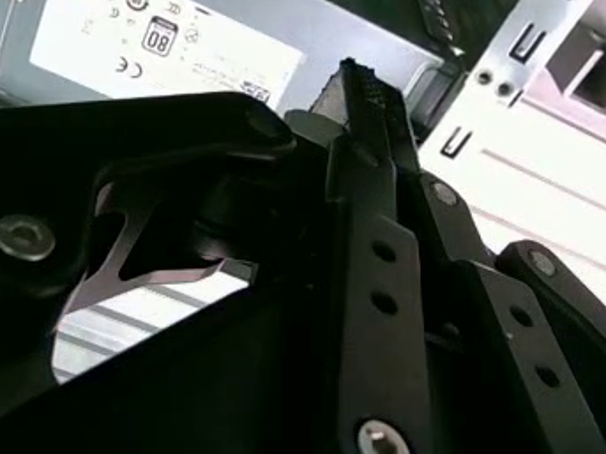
[request] In this picture, how far from the camera is the spot at pixel (113, 96)? (in millimeters) Digits only.
[reply] 225
[request] What distance is there between the spot at pixel (564, 258) and the spot at pixel (403, 301)? (in millimeters) Digits only.
[reply] 410
[request] Let me know the depth of the spot at pixel (417, 421). (in millimeters) Digits only.
[reply] 69
[request] What distance is the spot at pixel (373, 318) from the camera at? (in millimeters) Digits only.
[reply] 79
[request] How far from the spot at pixel (382, 27) is the spot at pixel (417, 421)? (in millimeters) Digits only.
[reply] 160
[request] whats closer to the camera the spot at pixel (403, 301) or the spot at pixel (382, 27)
[reply] spot at pixel (403, 301)
[request] Report the depth value at the spot at pixel (73, 92). (in millimeters) Digits only.
[reply] 225
[request] From where this photo was taken, how far away is the spot at pixel (564, 258)? (in millimeters) Digits only.
[reply] 462
